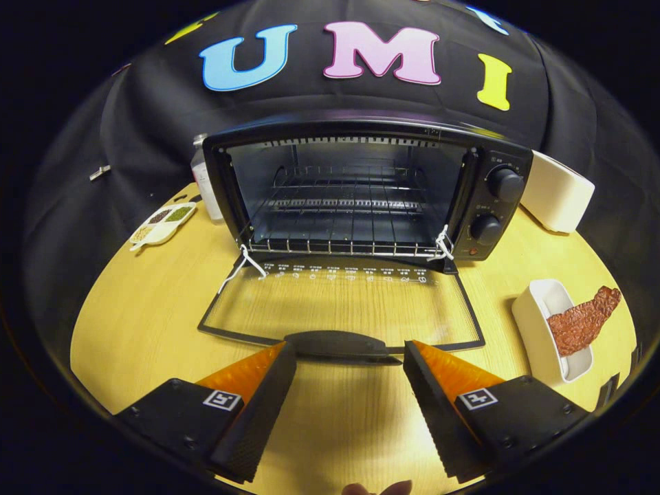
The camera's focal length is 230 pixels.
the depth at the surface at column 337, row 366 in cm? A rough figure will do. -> Roughly 18 cm.
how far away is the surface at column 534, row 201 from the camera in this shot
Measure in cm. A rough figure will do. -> Depth: 34 cm.
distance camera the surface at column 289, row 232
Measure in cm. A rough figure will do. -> Maybe 32 cm.
